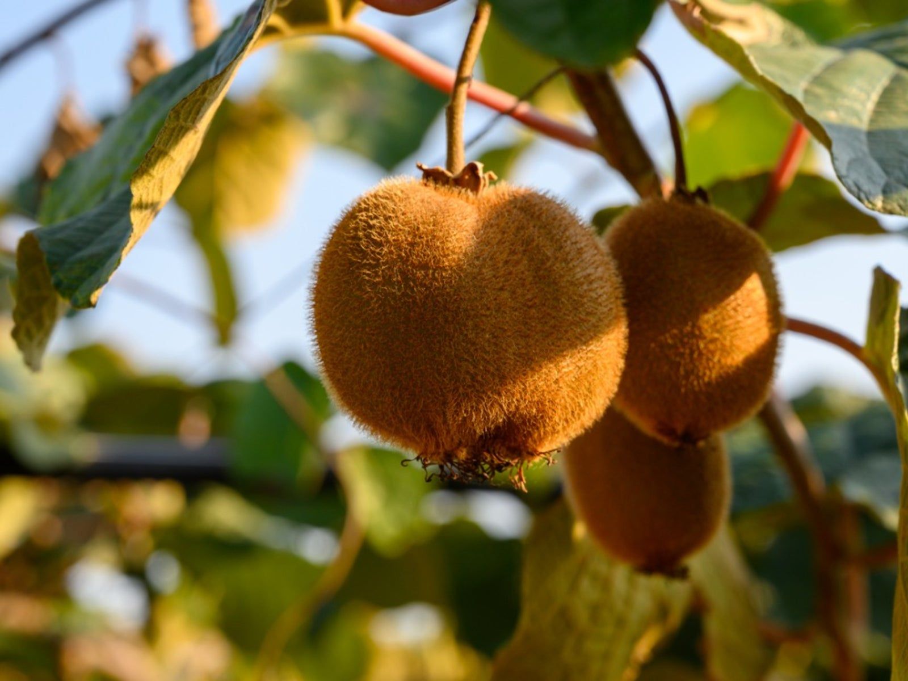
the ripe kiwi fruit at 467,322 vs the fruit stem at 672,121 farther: the fruit stem
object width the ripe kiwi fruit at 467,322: 66 mm
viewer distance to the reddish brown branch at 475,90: 384 mm
